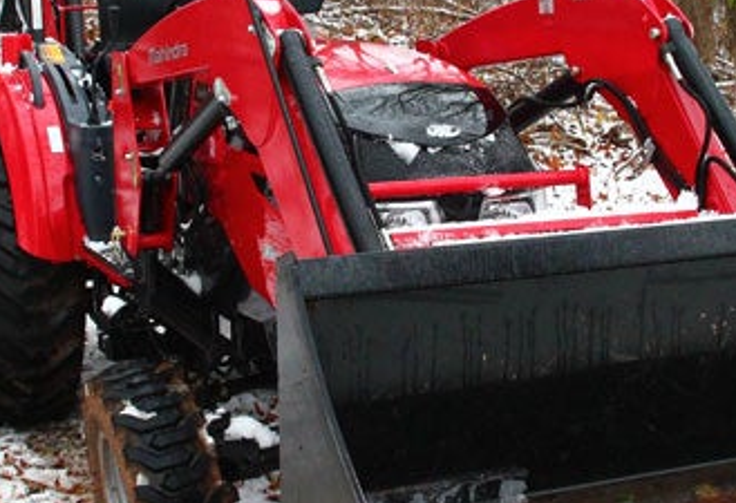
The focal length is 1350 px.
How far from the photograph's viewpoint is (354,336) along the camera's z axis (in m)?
3.13

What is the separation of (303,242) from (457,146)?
3.04ft

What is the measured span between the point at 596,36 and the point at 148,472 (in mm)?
1953

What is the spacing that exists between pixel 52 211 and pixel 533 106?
168 cm

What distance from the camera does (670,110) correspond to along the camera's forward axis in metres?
4.05

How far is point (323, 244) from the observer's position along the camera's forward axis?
331 cm

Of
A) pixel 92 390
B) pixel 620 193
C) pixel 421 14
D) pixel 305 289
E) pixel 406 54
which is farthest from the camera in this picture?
pixel 421 14

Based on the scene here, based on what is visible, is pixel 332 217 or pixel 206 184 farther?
pixel 206 184

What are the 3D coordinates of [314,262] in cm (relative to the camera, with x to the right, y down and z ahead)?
(-11, 2, 289)

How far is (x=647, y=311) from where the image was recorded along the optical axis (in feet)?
10.8

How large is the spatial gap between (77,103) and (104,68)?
1.72 feet

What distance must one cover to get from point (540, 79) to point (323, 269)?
8092mm

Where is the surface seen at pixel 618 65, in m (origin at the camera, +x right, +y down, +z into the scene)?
(0.80, -0.59, 4.24)

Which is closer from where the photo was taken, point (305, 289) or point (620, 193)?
point (305, 289)

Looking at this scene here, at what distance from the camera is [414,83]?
14.2 ft

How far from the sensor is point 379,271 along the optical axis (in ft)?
9.66

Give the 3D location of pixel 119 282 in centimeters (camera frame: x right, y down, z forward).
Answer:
(-81, 10, 451)

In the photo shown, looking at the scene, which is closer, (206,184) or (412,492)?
(412,492)

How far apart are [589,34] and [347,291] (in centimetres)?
179

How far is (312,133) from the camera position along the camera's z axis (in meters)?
3.29

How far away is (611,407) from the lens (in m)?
3.36

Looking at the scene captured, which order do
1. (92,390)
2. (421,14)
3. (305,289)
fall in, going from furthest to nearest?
(421,14), (92,390), (305,289)

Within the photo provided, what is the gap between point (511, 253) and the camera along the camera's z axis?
3.03 metres
